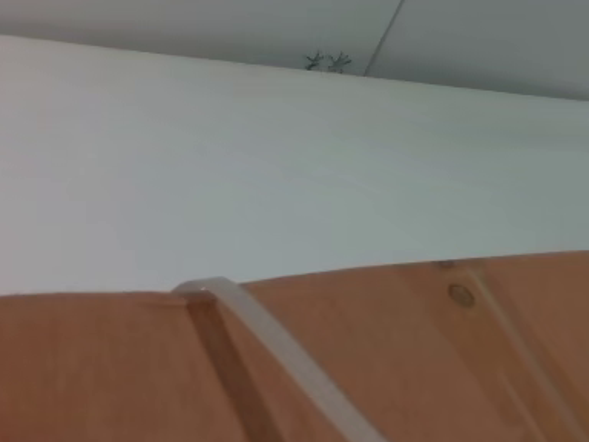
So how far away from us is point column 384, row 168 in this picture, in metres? 0.518m
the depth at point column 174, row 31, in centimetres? 52.7cm
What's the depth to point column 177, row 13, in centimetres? 51.9cm
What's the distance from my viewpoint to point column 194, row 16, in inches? 20.7in
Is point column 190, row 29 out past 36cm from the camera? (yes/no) Yes
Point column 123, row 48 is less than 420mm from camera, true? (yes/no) No
